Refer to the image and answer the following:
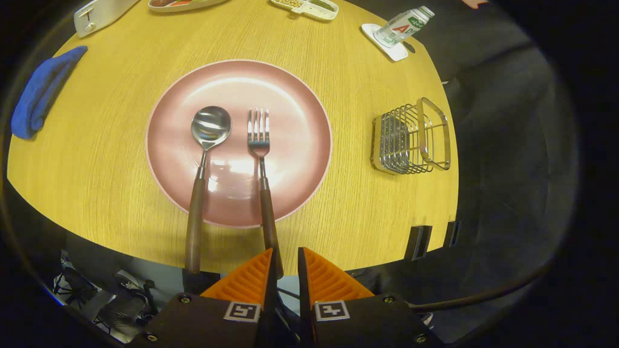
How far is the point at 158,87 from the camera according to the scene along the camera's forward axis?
0.17 meters

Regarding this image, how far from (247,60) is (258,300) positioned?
0.26 metres

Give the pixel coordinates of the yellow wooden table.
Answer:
(98, 159)

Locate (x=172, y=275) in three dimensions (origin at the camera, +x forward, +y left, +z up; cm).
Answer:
(66.5, 67.2, -60.5)

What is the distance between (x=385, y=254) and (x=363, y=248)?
60mm

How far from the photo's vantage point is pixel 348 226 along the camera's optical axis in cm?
27.2

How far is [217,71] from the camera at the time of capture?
0.601ft

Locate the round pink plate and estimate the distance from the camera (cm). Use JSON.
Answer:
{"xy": [170, 129], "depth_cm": 16.8}

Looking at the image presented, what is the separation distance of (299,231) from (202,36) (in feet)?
1.21

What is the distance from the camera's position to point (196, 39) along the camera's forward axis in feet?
0.62

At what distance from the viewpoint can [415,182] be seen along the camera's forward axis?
1.140 ft

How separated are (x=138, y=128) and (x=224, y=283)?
0.21 meters

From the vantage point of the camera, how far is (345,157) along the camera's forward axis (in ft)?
0.92

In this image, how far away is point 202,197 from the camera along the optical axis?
0.16 meters

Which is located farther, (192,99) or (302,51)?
(302,51)

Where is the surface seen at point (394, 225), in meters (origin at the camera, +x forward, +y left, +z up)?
(0.313, -0.152, -0.105)

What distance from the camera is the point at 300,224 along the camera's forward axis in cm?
24.0

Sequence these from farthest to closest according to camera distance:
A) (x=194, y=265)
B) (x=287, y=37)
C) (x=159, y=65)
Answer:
(x=287, y=37) → (x=159, y=65) → (x=194, y=265)

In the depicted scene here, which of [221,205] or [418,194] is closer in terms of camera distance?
[221,205]
